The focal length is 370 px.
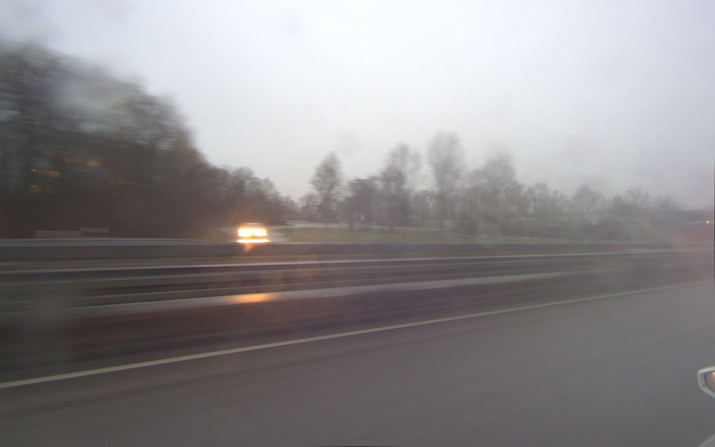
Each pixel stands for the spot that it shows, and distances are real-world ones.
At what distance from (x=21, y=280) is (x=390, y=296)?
18.7ft

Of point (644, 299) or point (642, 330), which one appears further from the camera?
point (644, 299)

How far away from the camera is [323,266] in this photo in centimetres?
636

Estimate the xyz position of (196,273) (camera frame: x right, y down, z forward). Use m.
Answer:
(-2.47, 0.68, 5.51)

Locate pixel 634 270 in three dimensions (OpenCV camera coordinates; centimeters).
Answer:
(858, 134, 1146)

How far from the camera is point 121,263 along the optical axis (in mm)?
5056

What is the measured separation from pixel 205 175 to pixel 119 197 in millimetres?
15033

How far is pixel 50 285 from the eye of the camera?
4.35 metres

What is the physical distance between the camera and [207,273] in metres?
5.54

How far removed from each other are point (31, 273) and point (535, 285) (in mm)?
9899

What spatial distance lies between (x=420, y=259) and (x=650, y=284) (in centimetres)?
699

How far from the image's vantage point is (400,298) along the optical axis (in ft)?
23.6

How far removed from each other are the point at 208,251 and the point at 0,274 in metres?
2.49

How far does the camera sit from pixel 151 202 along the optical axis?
113 ft

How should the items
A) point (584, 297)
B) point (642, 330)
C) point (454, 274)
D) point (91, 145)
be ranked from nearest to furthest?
point (642, 330) → point (454, 274) → point (584, 297) → point (91, 145)

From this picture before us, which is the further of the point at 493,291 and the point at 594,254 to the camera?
the point at 594,254

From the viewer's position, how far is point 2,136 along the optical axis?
19508mm

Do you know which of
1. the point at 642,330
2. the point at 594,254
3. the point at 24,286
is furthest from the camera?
the point at 594,254

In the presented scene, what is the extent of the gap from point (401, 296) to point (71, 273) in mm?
5298

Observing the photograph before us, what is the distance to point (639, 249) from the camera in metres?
13.1

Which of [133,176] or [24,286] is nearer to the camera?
[24,286]

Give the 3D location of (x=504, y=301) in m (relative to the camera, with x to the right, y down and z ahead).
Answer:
(3.09, 1.55, 7.84)

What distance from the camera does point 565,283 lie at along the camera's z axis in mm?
9333
